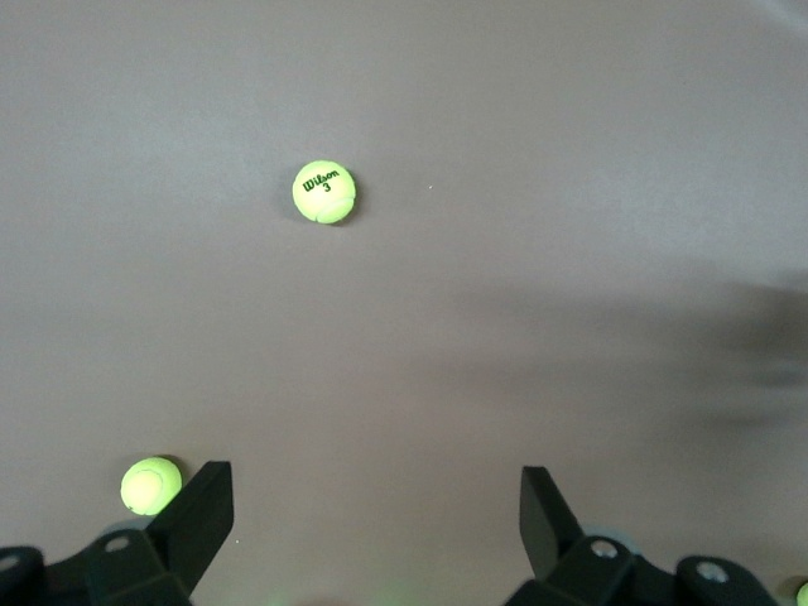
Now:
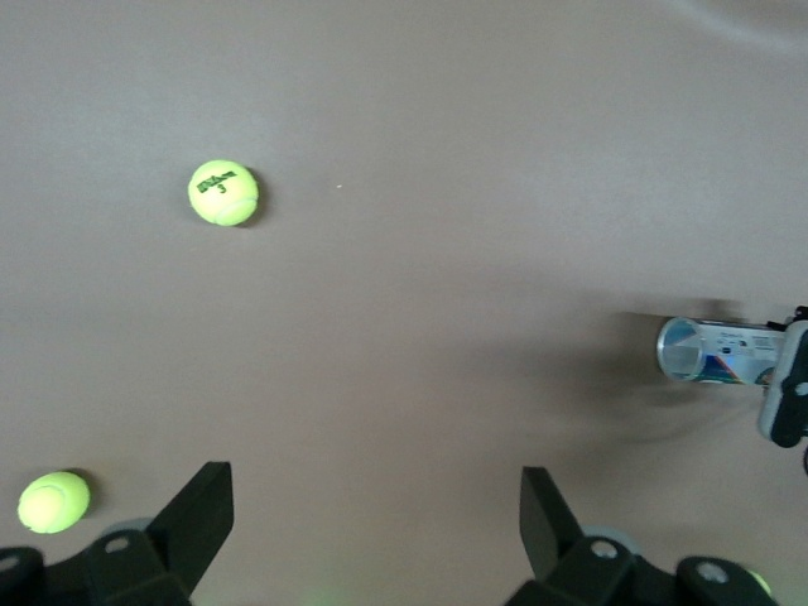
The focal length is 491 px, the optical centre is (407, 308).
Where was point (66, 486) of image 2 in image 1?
[163, 471]
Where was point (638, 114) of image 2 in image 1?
[726, 117]
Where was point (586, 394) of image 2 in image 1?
[666, 396]
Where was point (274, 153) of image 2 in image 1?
[370, 155]
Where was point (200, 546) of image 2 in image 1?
on the gripper
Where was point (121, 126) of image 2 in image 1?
[229, 129]
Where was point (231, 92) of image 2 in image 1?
[332, 97]
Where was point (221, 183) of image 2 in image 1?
[326, 182]
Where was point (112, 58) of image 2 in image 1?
[225, 66]
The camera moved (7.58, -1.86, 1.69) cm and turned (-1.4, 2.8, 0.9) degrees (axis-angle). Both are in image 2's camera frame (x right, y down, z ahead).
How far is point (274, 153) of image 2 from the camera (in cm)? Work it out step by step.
In image 1: (370, 155)
Lens distortion: small
Without the rotation = (370, 155) rotated by (1.4, -2.8, -0.9) degrees = (343, 142)
Parallax in x = 343 − 274 = 69 px
Pixels from centre = 343 − 407 = -64 px
Depth = (focal length × move right − pixels from centre × move ahead) ÷ parallax = (491 × 7.58 − (-64) × 1.69) ÷ 69 = (3721.78 − (-108.16)) ÷ 69 = 3829.94 ÷ 69 = 55.5 cm
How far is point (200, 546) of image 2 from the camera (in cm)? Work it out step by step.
In image 1: it moves with the camera, so can't triangulate
Depth ≈ 12.9 cm
